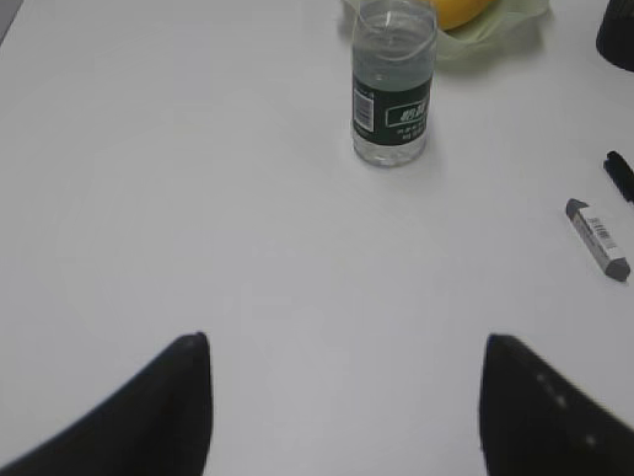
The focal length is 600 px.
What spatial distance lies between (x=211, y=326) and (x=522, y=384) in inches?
12.46

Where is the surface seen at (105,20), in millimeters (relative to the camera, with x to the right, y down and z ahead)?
(-216, -222, 617)

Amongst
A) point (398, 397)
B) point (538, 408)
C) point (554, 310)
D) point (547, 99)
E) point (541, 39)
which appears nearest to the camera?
point (538, 408)

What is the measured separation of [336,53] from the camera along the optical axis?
564 mm

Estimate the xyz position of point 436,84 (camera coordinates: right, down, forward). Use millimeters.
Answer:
(106, -136, 529)

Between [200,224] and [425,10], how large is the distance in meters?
0.216

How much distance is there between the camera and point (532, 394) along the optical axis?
9.3 centimetres

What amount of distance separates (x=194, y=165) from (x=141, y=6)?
248mm

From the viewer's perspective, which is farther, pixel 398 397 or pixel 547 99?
pixel 547 99

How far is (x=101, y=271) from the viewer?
0.426 m

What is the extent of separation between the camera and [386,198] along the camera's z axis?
0.452 meters

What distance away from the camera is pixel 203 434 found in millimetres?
115

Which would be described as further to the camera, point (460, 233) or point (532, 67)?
point (532, 67)

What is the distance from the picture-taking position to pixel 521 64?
540 millimetres

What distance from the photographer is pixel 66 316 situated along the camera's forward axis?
405 mm

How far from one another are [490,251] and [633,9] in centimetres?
25.6

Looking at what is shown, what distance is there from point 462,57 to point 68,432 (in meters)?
0.530

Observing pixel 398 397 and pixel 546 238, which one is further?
pixel 546 238

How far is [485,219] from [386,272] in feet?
0.284

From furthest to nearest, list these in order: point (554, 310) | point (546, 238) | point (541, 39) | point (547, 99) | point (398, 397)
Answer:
point (541, 39)
point (547, 99)
point (546, 238)
point (554, 310)
point (398, 397)

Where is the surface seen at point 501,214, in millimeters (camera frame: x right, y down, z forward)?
(134, -17, 437)

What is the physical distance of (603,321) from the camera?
15.01 inches

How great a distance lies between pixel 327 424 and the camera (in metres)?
0.351
